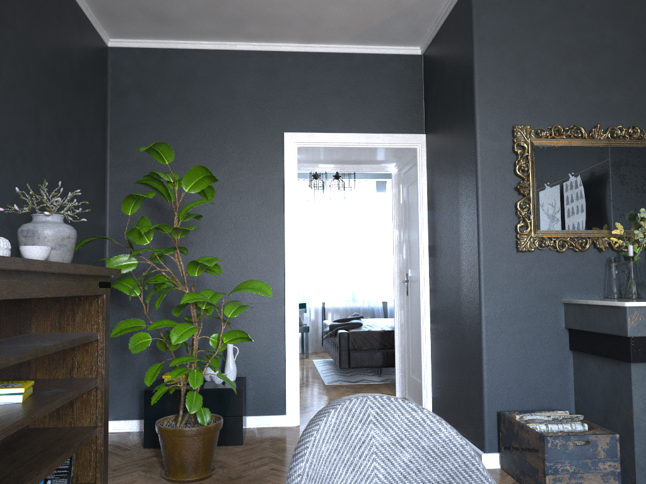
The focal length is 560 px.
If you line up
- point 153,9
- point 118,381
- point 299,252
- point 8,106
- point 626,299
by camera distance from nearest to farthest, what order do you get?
point 8,106 < point 626,299 < point 153,9 < point 118,381 < point 299,252

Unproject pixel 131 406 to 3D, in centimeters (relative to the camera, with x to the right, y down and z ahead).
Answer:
(-144, 117, 420)

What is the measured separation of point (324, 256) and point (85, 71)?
220 inches

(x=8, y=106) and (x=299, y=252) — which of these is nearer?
(x=8, y=106)

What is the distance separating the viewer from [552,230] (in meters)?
3.37

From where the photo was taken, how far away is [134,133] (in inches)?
171

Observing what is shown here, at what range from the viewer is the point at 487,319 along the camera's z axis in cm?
332

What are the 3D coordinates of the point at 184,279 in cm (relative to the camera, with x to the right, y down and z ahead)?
(-80, 17, 324)

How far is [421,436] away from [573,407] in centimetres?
246

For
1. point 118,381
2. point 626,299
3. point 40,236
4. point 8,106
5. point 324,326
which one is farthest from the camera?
point 324,326

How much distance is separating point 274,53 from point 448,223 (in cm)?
195

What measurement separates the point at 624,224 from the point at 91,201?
11.5 feet

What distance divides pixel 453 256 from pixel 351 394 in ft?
7.39

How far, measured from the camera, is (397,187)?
17.8 ft

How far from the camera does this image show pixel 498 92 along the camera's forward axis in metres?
3.42

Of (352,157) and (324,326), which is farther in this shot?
(324,326)

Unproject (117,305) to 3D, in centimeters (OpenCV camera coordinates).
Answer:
(-156, 42, 424)

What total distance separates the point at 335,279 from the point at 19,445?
6.67 metres

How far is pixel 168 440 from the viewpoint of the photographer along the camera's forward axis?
120 inches

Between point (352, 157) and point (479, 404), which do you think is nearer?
point (479, 404)

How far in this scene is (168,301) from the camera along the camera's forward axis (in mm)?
4277

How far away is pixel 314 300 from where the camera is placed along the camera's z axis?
29.2ft

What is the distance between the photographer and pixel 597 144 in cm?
342
